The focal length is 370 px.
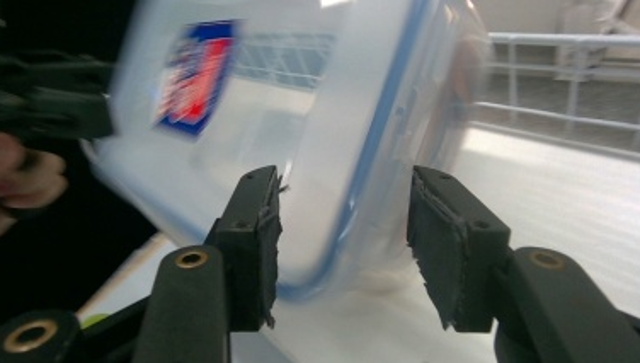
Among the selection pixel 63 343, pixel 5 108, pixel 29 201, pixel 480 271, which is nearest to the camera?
pixel 63 343

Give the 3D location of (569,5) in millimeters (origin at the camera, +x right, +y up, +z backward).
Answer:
(840, 591, -1244)

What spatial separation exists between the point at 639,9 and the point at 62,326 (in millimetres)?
1893

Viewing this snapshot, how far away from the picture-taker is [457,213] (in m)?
0.075

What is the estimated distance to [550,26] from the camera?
4.475 ft

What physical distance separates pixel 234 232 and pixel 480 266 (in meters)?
0.047

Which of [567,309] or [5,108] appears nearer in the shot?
[567,309]

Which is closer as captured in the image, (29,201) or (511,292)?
(511,292)

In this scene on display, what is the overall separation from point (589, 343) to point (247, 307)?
2.18 inches

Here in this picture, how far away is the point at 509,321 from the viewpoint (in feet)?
0.218

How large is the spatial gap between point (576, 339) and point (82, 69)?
0.293 meters

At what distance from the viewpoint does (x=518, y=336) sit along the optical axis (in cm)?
6.4

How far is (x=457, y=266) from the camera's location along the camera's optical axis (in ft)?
0.243

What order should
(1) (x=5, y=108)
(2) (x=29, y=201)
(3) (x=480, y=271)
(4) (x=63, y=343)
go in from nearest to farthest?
(4) (x=63, y=343), (3) (x=480, y=271), (1) (x=5, y=108), (2) (x=29, y=201)

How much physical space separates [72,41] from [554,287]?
1.248m

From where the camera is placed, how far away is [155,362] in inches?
1.85

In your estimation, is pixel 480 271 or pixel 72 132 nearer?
pixel 480 271

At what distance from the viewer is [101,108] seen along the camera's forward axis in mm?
198

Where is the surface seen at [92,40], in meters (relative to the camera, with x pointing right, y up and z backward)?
(-0.646, 0.402, -1.025)

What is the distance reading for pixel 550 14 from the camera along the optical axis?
1.340 m

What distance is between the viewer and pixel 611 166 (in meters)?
0.168

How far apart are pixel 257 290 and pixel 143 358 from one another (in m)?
0.027

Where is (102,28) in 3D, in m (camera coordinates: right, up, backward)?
(-0.621, 0.439, -1.031)
